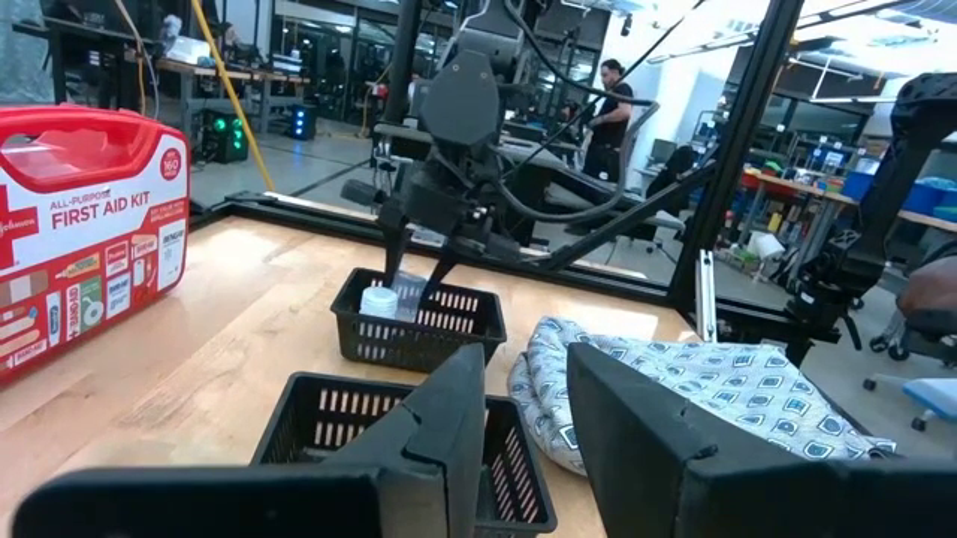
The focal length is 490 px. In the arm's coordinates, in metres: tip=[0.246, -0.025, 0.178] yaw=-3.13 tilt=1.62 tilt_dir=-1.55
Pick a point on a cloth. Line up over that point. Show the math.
Cloth: pixel (736, 378)
Spot straight below the gripper: below the picture
Gap right in the picture ≈ 0.276 m
Gap up in the picture ≈ 0.327 m
Picture right, in the arm's axes = (cos(yaw), sin(yaw)) = (cos(-3.13), sin(-3.13)) = (-1.000, -0.012)
Picture up, in the arm's axes = (-sin(yaw), cos(yaw)) = (0.012, -1.000)
Move = gap right × picture right + gap up × picture up = 0.276 × (-1.000, -0.012) + 0.327 × (0.012, -1.000) = (-0.272, -0.330) m
Goal = tip + move = (0.246, -0.025) + (-0.272, -0.330) = (-0.026, -0.355) m
Length of the move = √((-0.272)² + (-0.330)²) = 0.428 m
Lined up before the move (within 0.02 m)? 0.428 ≥ 0.02, so no
